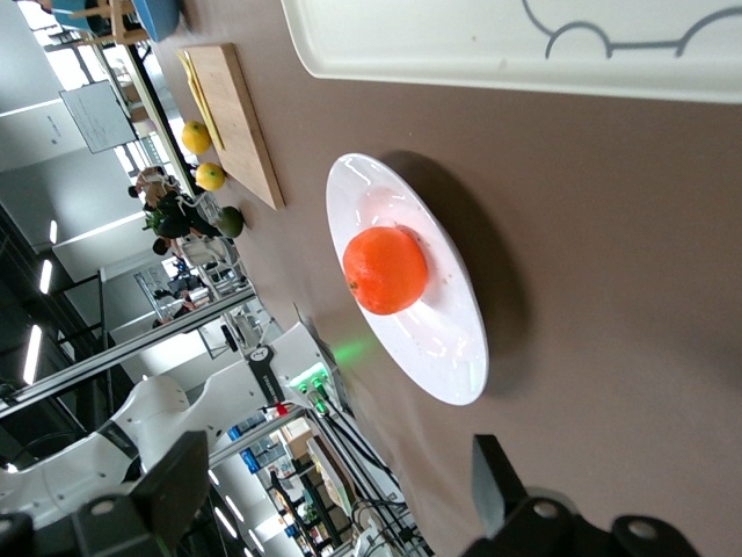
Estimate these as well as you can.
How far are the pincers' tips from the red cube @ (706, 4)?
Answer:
No red cube in view
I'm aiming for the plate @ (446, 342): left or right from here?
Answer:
Right
